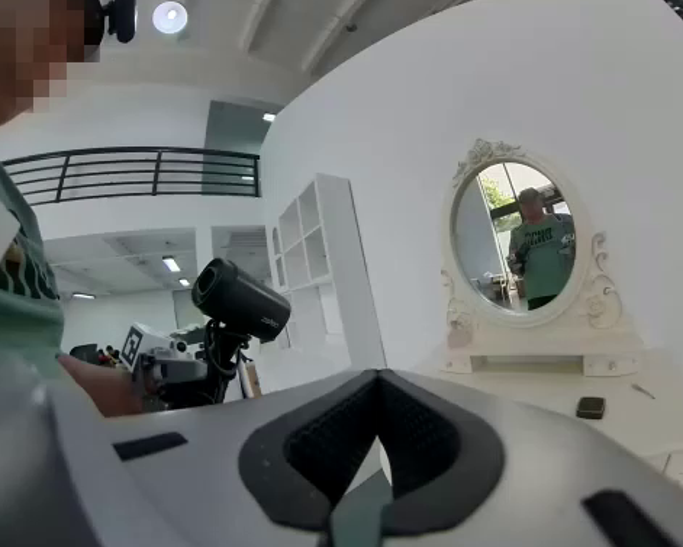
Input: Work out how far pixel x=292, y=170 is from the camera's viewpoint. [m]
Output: 2.225 m
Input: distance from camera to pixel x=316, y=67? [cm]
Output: 379.9 cm
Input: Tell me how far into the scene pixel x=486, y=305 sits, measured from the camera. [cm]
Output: 73.8 cm
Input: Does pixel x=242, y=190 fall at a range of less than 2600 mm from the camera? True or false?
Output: false
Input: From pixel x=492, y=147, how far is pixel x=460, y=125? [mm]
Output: 211 mm
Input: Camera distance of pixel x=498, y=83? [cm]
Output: 54.4 cm
